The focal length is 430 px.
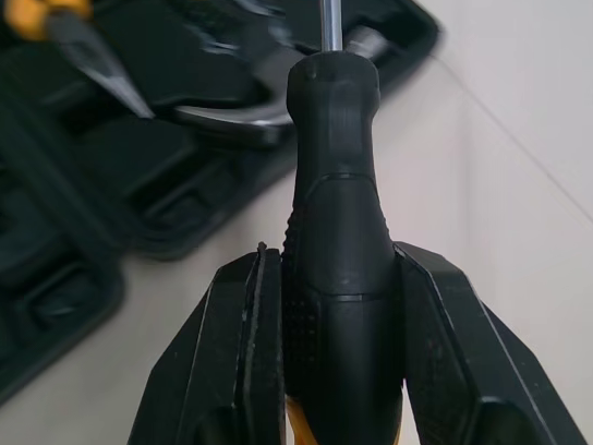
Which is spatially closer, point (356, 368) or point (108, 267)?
point (356, 368)

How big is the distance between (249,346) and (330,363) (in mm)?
20

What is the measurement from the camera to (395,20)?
0.730 feet

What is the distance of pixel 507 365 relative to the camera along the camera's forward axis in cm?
5.9

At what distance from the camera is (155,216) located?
0.175 m

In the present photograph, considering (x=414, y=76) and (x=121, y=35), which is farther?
(x=414, y=76)

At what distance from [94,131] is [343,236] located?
0.146m

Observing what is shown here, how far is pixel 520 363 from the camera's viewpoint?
0.060 meters

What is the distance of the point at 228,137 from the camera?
19.4cm

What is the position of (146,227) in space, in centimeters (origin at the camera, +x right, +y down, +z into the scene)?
(-5.9, 0.2, 16.9)

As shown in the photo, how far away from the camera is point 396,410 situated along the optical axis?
0.080 metres

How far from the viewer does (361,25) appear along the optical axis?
0.219m

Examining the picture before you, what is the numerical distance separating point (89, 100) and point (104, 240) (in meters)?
0.068

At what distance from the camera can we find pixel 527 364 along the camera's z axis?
2.37 inches

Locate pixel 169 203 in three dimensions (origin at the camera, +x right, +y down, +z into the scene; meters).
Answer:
(-0.054, -0.008, 0.183)

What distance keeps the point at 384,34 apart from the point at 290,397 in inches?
7.71

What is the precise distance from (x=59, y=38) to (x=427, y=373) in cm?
21.3

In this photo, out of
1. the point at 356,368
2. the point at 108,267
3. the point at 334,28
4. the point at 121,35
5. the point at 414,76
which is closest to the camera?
the point at 356,368

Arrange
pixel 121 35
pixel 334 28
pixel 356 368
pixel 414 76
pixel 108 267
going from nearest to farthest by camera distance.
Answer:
1. pixel 356 368
2. pixel 334 28
3. pixel 108 267
4. pixel 121 35
5. pixel 414 76

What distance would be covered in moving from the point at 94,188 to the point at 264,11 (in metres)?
0.119

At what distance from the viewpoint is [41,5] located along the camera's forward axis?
0.653ft

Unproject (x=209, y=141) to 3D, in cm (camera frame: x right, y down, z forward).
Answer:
(-3.9, -3.6, 19.3)

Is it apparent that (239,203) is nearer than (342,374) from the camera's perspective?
No
